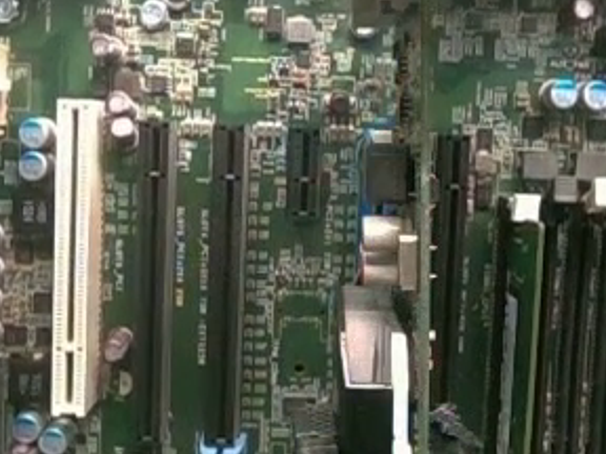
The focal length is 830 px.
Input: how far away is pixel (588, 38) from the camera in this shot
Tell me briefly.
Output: The range from the camera to pixel (588, 38) is 229 mm.
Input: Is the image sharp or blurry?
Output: Blurry
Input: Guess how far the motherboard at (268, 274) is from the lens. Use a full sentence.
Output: The picture puts the motherboard at (268, 274) at a depth of 239 mm.
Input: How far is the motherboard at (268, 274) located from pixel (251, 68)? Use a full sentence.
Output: In the real scene, the motherboard at (268, 274) and pixel (251, 68) are separated by 59 mm, point to point.
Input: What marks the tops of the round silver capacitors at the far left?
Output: Their tops are marked with patches of blue.
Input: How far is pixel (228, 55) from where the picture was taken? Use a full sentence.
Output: Seen from the camera, pixel (228, 55) lies at a depth of 231 mm.
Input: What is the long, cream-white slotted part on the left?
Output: It is an expansion slot, apparently a PCI slot.
